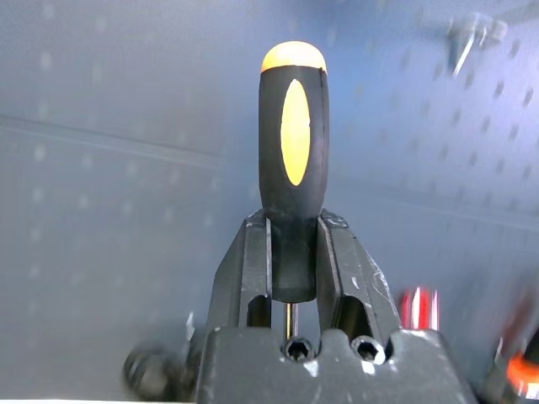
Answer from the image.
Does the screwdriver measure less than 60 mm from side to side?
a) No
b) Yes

b

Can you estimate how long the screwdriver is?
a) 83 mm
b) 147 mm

a

